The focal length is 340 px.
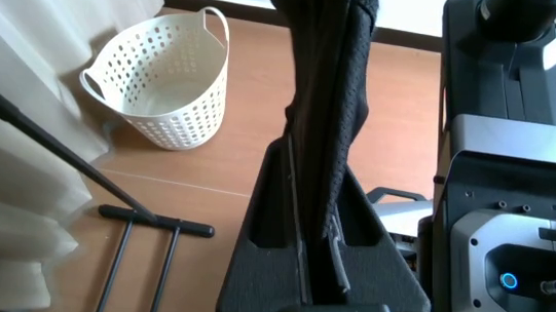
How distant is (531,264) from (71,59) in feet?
3.78

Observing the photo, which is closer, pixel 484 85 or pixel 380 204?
pixel 484 85

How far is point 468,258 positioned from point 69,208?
116.6 centimetres

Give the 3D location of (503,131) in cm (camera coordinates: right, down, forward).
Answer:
(26.1, -2.8, 38.5)

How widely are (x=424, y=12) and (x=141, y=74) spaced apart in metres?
1.14

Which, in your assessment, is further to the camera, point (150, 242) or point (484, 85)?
point (150, 242)

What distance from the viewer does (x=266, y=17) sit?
150.3 cm

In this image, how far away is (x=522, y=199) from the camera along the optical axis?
374mm

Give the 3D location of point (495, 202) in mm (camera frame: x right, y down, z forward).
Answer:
(248, 53, 376)

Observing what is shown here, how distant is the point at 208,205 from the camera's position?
1.17 meters

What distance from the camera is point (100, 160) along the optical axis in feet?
4.00

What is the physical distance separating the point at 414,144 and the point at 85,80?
1.14m

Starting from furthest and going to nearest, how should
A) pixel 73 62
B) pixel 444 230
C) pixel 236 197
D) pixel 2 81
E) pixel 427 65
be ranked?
pixel 427 65, pixel 236 197, pixel 73 62, pixel 2 81, pixel 444 230

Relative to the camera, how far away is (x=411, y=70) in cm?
145.8

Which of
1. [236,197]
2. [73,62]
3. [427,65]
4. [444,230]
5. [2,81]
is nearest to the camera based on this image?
[444,230]

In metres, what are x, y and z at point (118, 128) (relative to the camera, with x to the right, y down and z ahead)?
(-0.618, -0.105, 1.281)

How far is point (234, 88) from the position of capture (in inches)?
54.71

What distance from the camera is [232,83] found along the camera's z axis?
55.08 inches

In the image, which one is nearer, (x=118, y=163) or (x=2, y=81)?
(x=2, y=81)

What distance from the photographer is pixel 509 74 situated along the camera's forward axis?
1.387 ft

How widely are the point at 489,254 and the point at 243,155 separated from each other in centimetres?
99.0

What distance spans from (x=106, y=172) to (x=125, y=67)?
1.270 ft

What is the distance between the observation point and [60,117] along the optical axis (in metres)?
0.96
